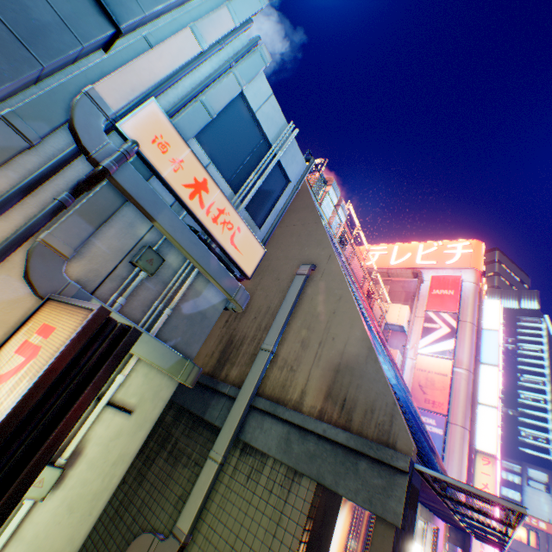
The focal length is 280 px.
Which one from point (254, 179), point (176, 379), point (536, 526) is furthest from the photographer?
point (536, 526)

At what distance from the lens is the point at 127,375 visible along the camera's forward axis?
11.9ft

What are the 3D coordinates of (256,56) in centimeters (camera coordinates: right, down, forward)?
(-36, -407, 512)

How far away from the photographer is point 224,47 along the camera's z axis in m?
4.81

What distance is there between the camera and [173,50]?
144 inches

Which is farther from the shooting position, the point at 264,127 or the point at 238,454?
the point at 264,127

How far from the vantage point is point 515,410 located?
5947 cm

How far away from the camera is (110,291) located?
3467mm

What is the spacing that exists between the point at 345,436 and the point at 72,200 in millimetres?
4707

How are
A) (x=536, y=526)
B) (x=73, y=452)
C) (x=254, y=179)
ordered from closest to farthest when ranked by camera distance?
(x=73, y=452)
(x=254, y=179)
(x=536, y=526)

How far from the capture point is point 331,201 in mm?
14820

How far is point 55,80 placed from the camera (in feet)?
9.87

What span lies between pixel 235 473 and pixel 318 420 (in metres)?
1.73

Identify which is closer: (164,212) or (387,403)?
(164,212)

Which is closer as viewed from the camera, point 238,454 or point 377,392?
point 377,392

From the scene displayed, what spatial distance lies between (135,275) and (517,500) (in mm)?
78938

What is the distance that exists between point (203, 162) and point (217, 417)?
481cm

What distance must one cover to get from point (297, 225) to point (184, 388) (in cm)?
559

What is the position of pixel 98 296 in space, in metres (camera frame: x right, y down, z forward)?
(-2.16, 0.25, 3.36)

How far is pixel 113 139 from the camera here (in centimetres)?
346

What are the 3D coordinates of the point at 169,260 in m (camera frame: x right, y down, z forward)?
(-1.57, -0.24, 4.07)

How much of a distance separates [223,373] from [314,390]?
7.57 feet

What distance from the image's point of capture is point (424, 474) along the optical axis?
4.14 meters
